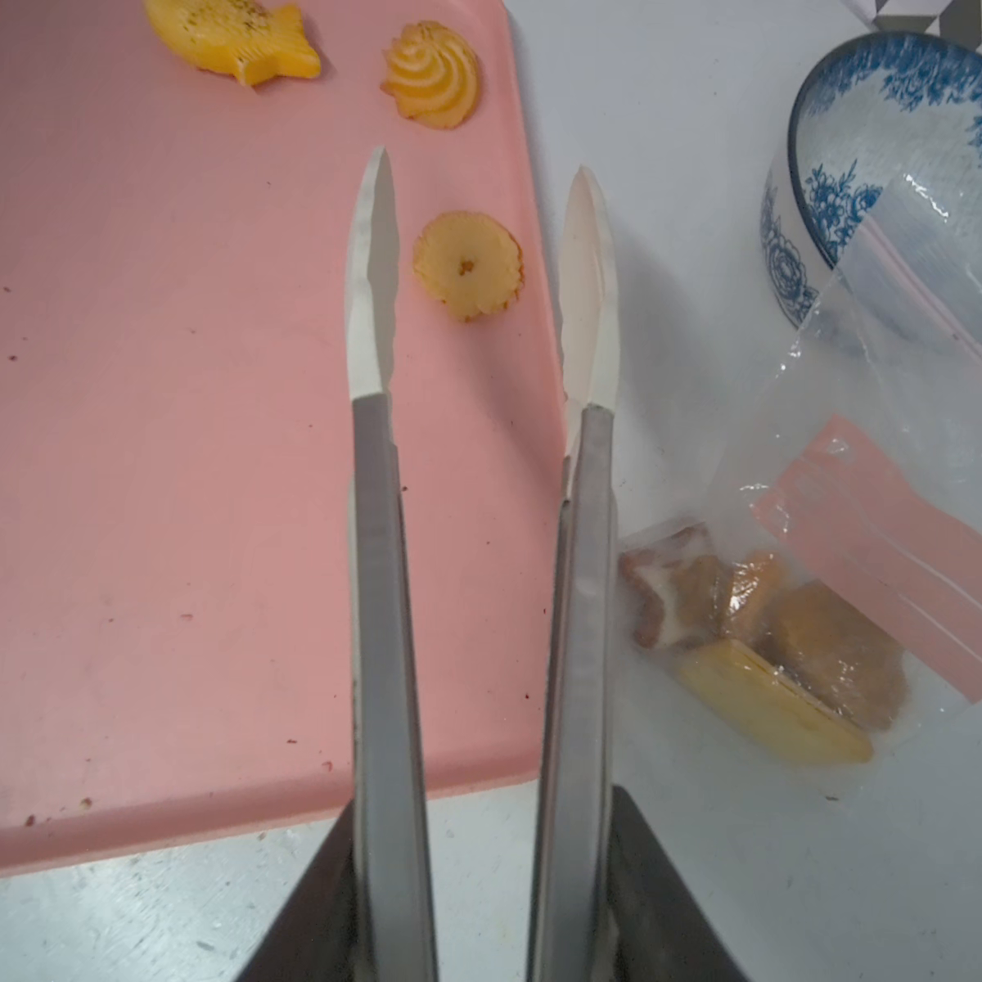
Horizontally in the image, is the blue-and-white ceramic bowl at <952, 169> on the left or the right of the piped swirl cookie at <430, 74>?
right

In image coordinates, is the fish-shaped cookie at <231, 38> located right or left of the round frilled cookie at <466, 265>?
left

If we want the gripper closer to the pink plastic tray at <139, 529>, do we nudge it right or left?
left

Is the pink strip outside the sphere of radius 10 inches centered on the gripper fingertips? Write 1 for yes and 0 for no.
0

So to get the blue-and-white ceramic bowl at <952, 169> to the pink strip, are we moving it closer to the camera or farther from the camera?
closer

